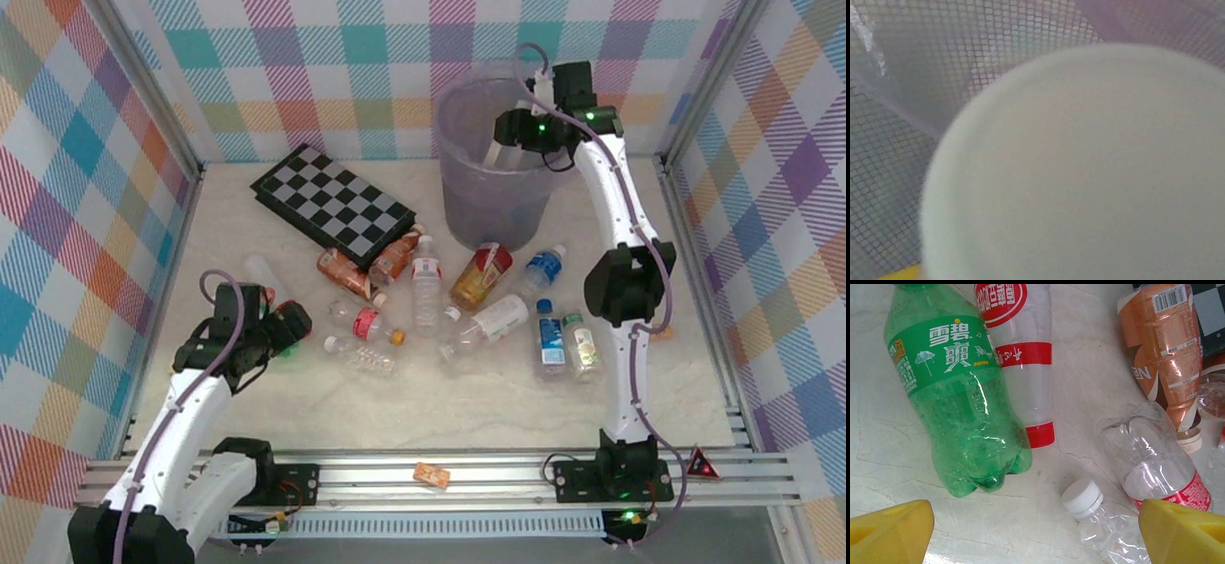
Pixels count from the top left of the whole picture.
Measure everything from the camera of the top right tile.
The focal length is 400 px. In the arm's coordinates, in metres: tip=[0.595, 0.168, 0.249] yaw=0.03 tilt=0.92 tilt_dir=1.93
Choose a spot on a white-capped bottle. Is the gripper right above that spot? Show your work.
White-capped bottle: pixel (1122, 211)
Spot straight below the gripper: (1102, 271)
Error right in the picture ≈ 0.018 m
Error up in the picture ≈ 0.006 m
Picture right, in the arm's axes = (cos(yaw), sin(yaw)) = (cos(0.03), sin(0.03)) = (1.000, 0.030)
Picture up, in the arm's axes = (-sin(yaw), cos(yaw)) = (-0.030, 1.000)
Move = error right × picture right + error up × picture up = 0.018 × (1.000, 0.030) + 0.006 × (-0.030, 1.000) = (0.018, 0.007) m
New position = tip + move = (0.595, 0.168) + (0.018, 0.007) = (0.613, 0.175) m
Distance to move = √(0.018² + 0.007²) = 0.019 m
Lined up (within 0.02 m)? 0.019 < 0.02, so yes
